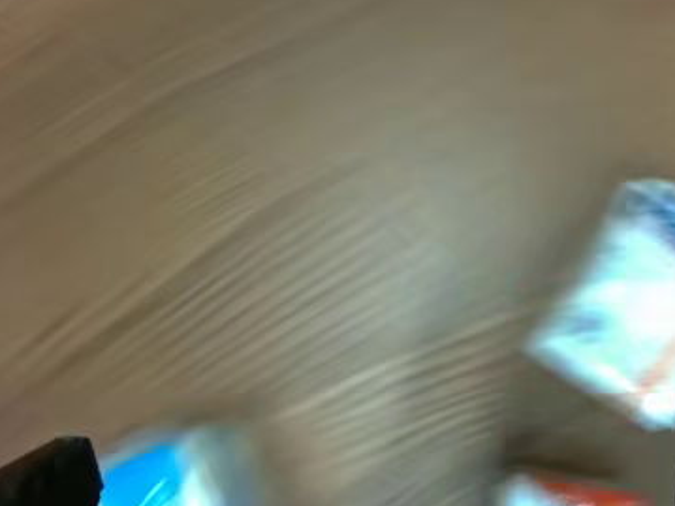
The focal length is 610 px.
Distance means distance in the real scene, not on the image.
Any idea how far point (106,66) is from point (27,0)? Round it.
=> 8 centimeters
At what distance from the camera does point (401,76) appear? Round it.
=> 38 centimeters
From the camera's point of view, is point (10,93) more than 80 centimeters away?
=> No
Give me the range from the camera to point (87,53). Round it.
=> 43 centimeters
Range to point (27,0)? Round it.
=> 44 centimeters
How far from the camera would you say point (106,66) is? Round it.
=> 42 centimeters
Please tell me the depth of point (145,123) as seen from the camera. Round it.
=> 41 centimeters
